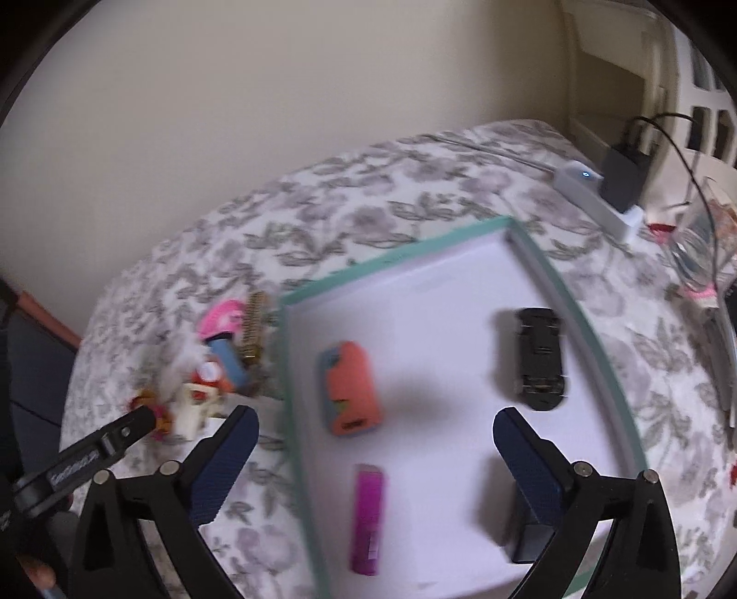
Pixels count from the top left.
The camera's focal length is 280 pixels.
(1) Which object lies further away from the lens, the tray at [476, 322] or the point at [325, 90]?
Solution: The point at [325, 90].
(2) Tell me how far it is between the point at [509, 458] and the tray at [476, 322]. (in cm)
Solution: 14.0 cm.
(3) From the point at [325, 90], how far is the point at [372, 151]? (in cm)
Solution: 13.6 cm.
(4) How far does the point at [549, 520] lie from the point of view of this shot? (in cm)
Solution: 5.6 cm.
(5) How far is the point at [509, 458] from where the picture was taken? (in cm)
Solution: 8.6 cm.
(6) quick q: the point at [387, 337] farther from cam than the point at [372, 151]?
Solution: No.
